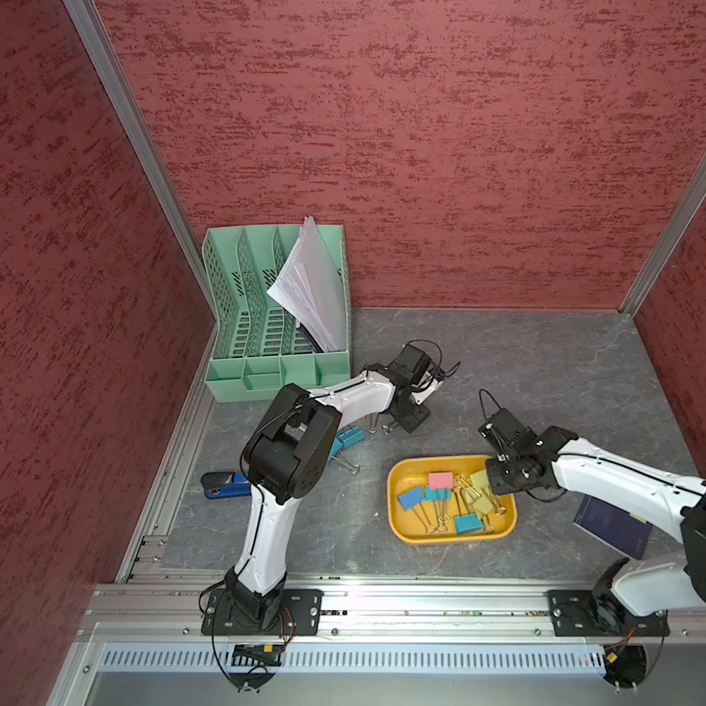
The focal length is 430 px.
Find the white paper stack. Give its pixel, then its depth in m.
(311, 279), 0.950 m
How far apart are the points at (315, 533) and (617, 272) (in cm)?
100.9
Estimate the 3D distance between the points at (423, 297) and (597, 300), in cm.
51.3
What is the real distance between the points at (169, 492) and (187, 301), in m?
0.471
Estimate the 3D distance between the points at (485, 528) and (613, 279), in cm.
77.4
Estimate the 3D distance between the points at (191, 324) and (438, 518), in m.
0.801
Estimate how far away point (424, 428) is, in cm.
99.5
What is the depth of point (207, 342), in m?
1.210
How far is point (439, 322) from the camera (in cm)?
120.8
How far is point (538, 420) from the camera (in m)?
1.011
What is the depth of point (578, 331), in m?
1.192
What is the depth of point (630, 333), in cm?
119.0
